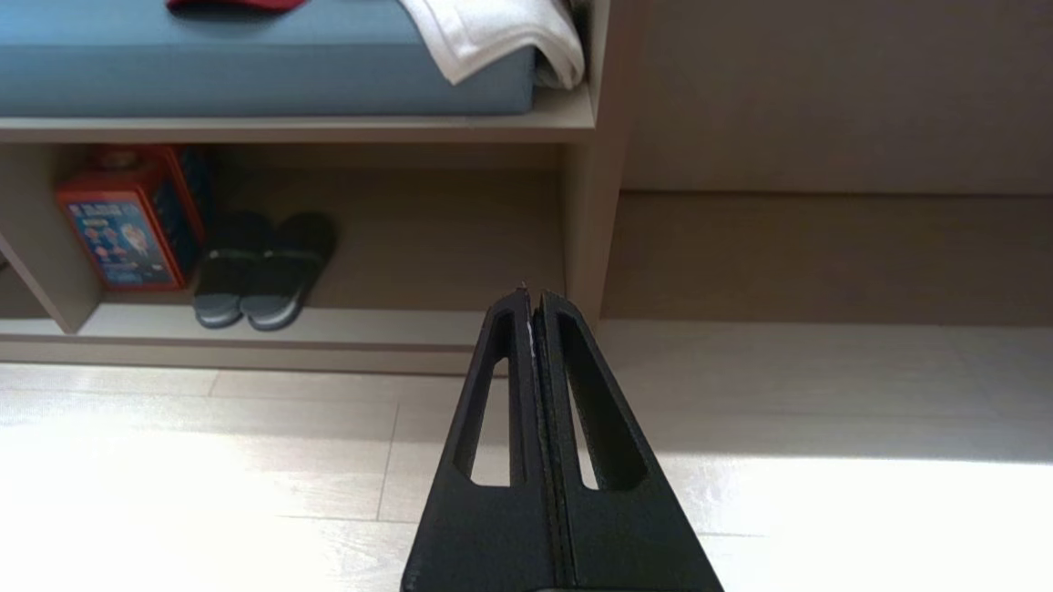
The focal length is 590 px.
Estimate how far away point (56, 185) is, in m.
0.880
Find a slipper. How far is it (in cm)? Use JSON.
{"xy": [301, 249], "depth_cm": 102.2}
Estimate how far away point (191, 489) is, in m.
0.829
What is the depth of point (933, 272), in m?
1.082
